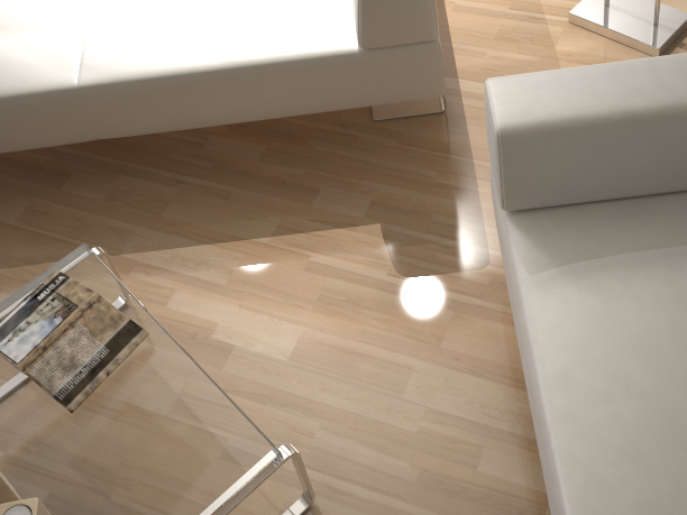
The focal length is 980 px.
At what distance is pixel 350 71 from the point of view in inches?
91.2

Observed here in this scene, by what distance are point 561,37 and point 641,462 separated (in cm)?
151

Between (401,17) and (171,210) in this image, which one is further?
(171,210)

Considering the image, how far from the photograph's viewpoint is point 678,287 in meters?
1.74

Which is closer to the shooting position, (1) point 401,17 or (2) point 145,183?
(1) point 401,17

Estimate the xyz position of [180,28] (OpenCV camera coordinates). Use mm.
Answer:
(-408, -565, 2391)

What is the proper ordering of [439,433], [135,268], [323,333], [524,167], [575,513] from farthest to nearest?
[135,268] > [323,333] > [439,433] > [524,167] > [575,513]

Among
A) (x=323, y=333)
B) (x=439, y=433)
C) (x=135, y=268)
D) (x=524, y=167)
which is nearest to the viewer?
(x=524, y=167)

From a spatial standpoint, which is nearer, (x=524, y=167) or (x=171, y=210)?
(x=524, y=167)

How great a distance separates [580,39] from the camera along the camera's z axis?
2.74m

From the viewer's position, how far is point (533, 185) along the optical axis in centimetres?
186

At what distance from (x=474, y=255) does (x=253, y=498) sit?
736 millimetres

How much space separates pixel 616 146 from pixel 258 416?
0.94 meters

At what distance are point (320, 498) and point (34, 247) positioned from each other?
103 centimetres

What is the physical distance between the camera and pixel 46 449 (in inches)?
75.2

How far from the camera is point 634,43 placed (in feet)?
8.76

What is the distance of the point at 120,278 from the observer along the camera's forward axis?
231 cm

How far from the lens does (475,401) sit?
2125mm

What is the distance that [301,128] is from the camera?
8.80ft

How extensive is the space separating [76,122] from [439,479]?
1204mm

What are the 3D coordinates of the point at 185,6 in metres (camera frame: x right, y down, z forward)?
(-0.40, -0.64, 2.44)

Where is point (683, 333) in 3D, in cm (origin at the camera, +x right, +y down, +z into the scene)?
(57, 12, 169)

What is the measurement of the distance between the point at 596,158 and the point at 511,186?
0.17 meters
